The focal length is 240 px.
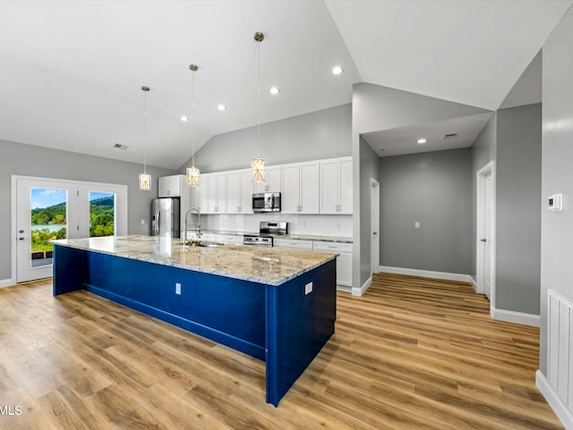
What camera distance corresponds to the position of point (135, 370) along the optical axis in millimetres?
2072

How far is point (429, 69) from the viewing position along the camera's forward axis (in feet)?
9.15

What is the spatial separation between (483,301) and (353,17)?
4149 mm

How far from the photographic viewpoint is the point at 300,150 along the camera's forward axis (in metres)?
5.10

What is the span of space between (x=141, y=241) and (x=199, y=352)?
85.1 inches

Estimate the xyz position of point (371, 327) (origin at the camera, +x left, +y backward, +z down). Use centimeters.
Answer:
(-99, -281, 132)

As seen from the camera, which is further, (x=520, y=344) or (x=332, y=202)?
(x=332, y=202)

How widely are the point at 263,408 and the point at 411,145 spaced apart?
15.1 ft

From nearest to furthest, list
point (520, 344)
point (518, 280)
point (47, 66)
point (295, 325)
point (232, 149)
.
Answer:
point (295, 325)
point (520, 344)
point (518, 280)
point (47, 66)
point (232, 149)

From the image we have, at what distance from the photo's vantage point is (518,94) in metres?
2.59

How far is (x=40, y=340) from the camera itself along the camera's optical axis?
254cm

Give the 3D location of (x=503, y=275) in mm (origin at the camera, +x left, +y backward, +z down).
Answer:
(-2682, -2947, 748)

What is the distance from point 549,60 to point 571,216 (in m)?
1.19

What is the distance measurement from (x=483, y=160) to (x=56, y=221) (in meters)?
7.91

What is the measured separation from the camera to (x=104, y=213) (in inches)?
230

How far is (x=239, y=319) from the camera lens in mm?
2318

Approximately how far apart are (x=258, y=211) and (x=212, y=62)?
2.81 m

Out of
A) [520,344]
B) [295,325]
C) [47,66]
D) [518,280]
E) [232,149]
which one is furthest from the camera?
[232,149]

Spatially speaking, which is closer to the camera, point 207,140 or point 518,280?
point 518,280

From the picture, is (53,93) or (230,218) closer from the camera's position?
(53,93)

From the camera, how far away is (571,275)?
1.48 meters

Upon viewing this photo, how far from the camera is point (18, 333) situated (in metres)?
2.70

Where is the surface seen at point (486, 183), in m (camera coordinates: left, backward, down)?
(-3.16, -3.75, -0.49)
